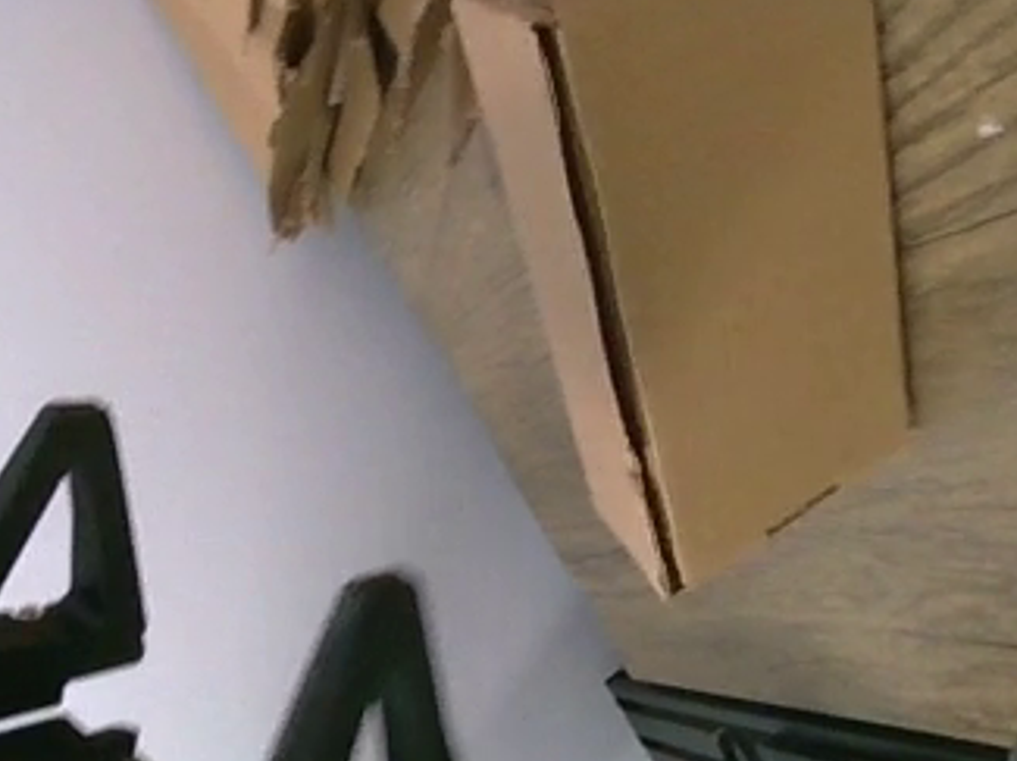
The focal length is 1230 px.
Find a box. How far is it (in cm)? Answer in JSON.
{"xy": [677, 70], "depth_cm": 28.6}
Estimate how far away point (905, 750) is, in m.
0.492
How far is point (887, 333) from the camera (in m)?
0.354
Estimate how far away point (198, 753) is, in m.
0.749
